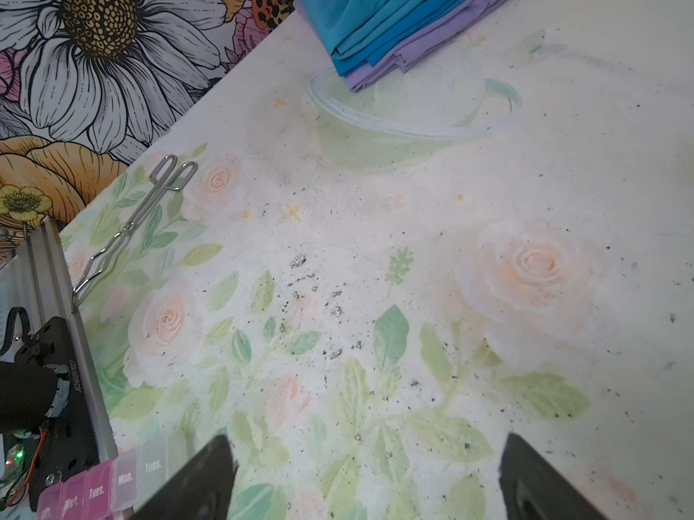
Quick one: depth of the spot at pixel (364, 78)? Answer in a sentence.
The camera sees the spot at pixel (364, 78) at a depth of 386 mm.

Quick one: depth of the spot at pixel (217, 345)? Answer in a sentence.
The camera sees the spot at pixel (217, 345) at a depth of 319 mm.

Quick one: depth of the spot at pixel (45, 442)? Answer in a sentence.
The camera sees the spot at pixel (45, 442) at a depth of 334 mm.

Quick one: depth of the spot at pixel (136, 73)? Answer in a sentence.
The camera sees the spot at pixel (136, 73) at a depth of 510 mm.

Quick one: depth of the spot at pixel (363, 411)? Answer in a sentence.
The camera sees the spot at pixel (363, 411) at a depth of 242 mm.

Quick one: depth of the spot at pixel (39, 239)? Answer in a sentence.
The camera sees the spot at pixel (39, 239) at a depth of 525 mm.

